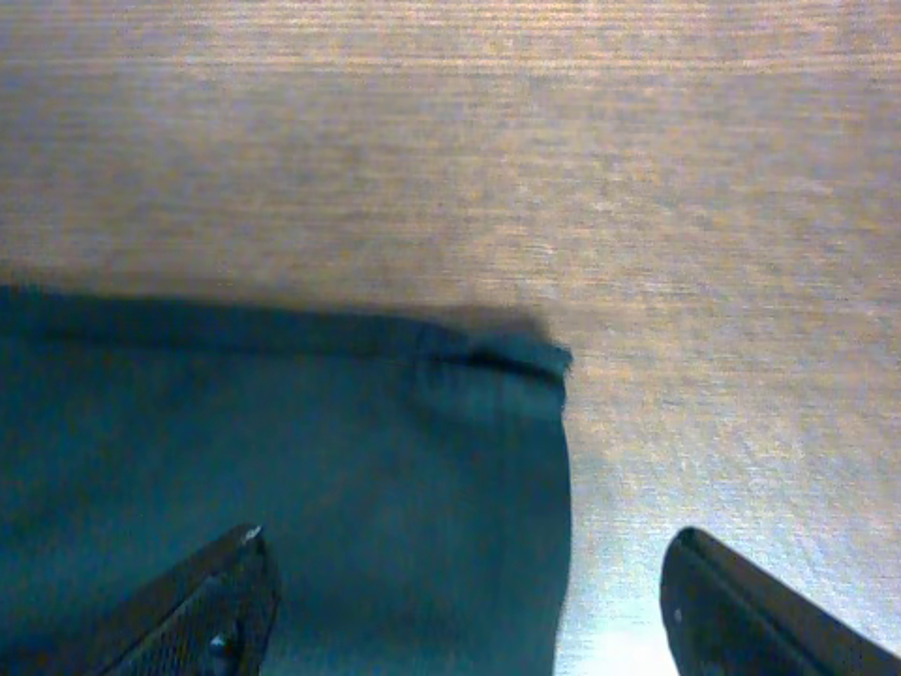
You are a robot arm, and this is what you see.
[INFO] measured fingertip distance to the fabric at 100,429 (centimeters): 13
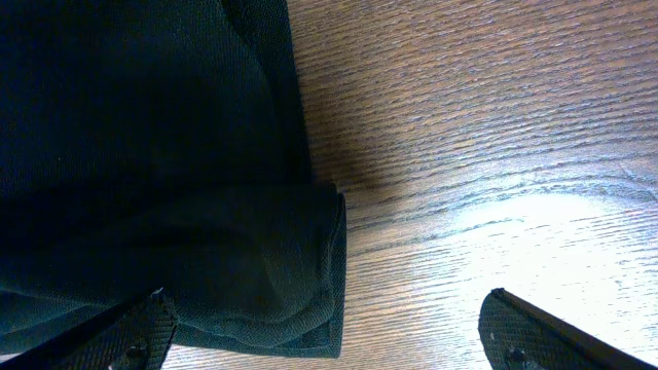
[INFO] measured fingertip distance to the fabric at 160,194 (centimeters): 8
